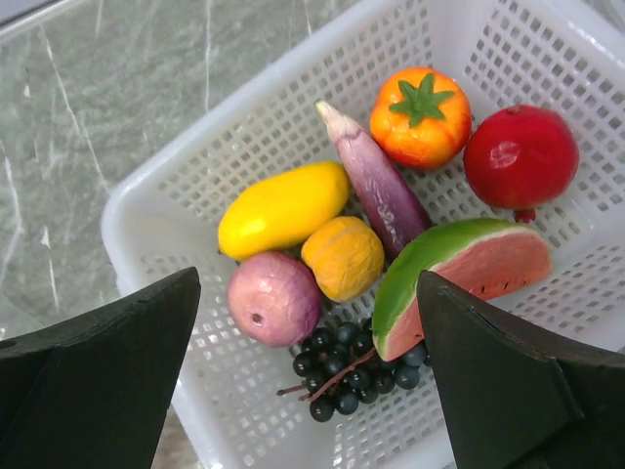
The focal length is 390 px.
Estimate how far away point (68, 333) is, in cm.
8.4
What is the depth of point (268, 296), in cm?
27.4
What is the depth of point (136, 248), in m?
0.275
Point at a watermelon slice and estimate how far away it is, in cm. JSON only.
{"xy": [489, 256], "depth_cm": 24.0}
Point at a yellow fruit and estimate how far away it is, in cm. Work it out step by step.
Position in the image: (344, 253)
Endpoints: (324, 226), (367, 289)
Apparent span = √((367 - 324)² + (289 - 226)²) = 76 px
Physical span ≈ 5.7 cm
Depth = focal length × physical span / apparent span = 390 × 5.7 / 76 = 29.2 cm
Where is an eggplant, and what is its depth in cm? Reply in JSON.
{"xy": [397, 217], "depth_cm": 28.5}
